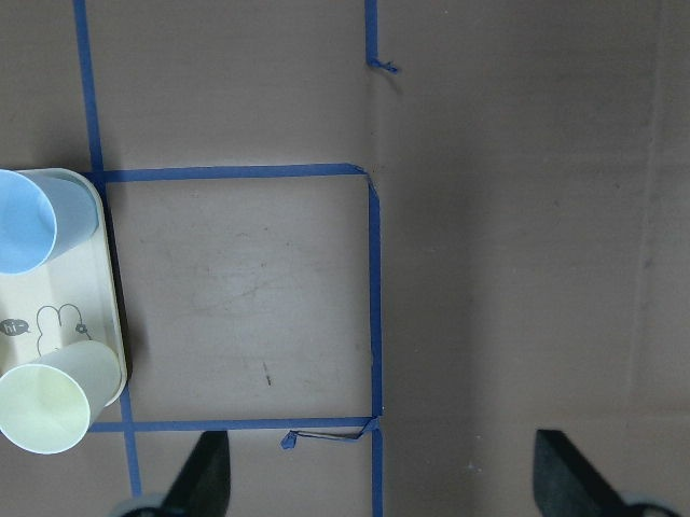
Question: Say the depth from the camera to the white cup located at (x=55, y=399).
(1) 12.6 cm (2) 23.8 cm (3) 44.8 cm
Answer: (3) 44.8 cm

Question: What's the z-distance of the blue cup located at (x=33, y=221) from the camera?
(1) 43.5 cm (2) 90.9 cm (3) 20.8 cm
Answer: (1) 43.5 cm

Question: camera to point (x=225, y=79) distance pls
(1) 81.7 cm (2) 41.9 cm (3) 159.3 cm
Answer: (2) 41.9 cm

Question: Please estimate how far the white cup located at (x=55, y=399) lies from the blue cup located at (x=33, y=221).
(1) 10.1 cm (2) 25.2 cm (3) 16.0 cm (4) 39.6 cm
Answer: (3) 16.0 cm

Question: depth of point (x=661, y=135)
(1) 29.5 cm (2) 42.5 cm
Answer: (2) 42.5 cm

